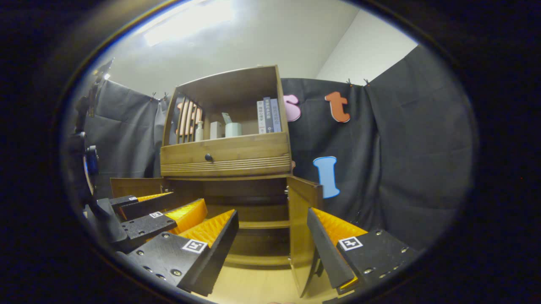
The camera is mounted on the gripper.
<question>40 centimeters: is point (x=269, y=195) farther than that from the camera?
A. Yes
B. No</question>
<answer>A.</answer>
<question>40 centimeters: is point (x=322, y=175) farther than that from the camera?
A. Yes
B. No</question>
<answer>A.</answer>
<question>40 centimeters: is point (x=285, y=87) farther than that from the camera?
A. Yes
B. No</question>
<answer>A.</answer>
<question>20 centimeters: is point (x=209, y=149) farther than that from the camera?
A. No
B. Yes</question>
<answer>B.</answer>
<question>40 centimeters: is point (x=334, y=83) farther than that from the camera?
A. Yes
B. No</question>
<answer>A.</answer>
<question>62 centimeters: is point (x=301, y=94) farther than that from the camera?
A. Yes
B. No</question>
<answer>A.</answer>
